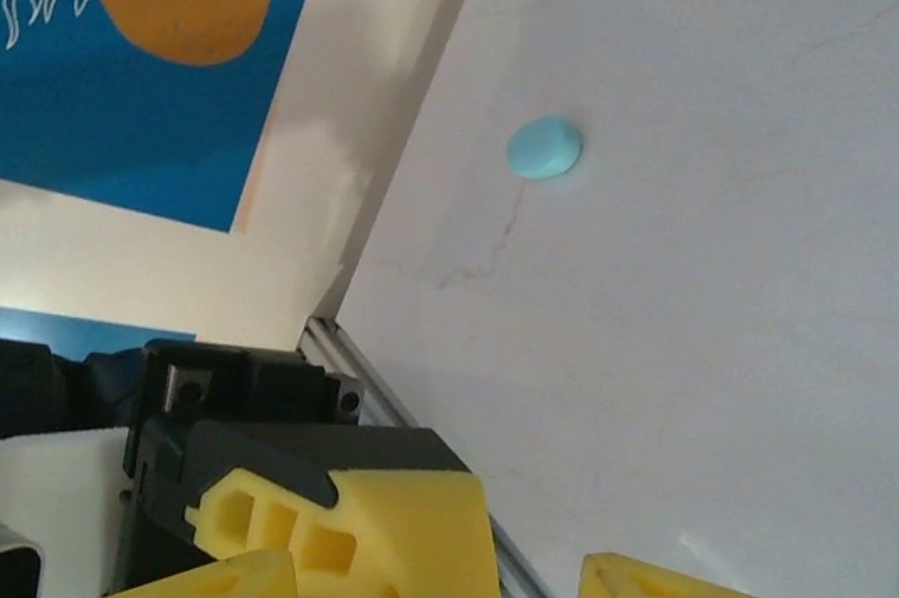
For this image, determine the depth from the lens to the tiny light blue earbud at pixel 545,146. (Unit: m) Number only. 0.487
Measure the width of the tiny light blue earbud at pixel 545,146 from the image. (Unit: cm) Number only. 5.8
